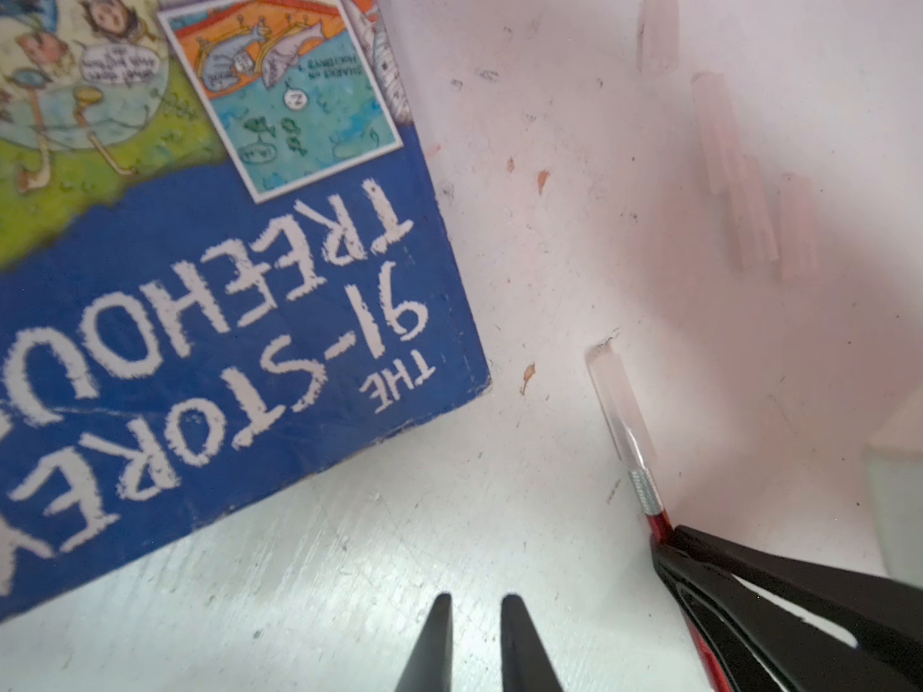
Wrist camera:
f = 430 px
To grasp the book, the jaws have to slide left.
To be aimed dead at the book, I should move in my camera view up.
The book lies ahead of the gripper tips, along the gripper axis, by 2.2 cm.
